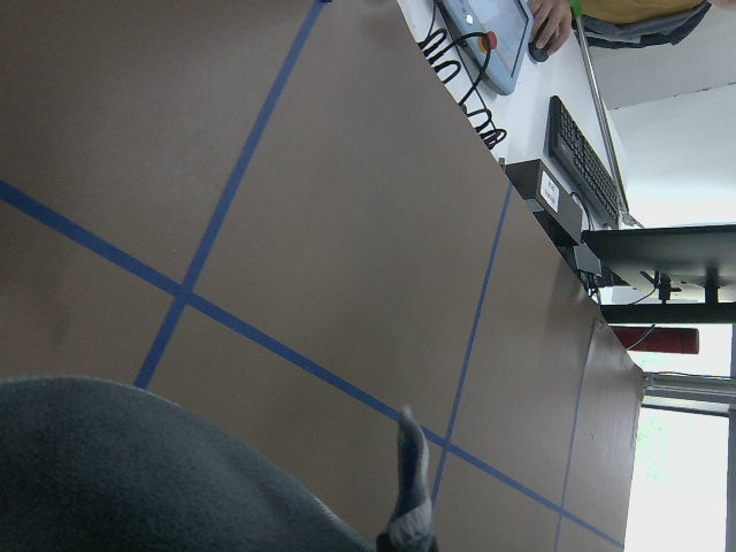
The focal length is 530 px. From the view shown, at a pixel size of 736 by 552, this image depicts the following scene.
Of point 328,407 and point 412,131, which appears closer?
point 328,407

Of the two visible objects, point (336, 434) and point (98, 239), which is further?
point (336, 434)

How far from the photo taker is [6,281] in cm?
31.0

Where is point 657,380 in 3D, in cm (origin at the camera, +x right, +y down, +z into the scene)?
(74.6, 26.1, 138.1)

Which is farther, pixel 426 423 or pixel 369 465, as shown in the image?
pixel 426 423

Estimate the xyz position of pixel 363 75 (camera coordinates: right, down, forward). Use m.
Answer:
(-0.005, -0.212, 0.557)

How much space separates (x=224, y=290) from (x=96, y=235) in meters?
0.105

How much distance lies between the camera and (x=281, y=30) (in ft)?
1.553

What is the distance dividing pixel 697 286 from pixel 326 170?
91.1 cm

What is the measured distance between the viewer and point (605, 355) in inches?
44.16

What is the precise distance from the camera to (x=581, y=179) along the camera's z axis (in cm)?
126.0

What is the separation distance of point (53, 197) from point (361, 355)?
31.1cm

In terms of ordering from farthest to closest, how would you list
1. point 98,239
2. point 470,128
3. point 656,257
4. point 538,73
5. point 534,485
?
point 538,73, point 656,257, point 534,485, point 470,128, point 98,239

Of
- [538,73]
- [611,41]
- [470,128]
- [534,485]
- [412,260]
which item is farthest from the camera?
[611,41]

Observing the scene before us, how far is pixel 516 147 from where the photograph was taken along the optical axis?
3.436ft

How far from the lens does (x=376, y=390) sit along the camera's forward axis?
0.559 metres

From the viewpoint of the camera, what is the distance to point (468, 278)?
0.706 m

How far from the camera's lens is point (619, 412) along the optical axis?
1.186 m

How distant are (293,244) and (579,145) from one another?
1.003m

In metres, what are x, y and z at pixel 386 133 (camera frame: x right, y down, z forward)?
(0.020, -0.158, 0.583)

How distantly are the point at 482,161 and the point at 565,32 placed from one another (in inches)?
23.30

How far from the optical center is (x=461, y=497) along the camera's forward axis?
67.8 cm

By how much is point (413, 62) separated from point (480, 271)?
28.3cm
